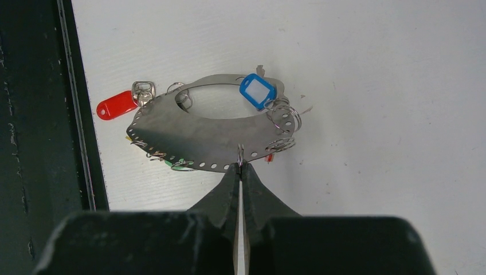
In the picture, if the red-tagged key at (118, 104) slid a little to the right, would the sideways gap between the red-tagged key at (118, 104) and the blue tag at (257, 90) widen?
no
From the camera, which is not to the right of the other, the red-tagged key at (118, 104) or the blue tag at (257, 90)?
the red-tagged key
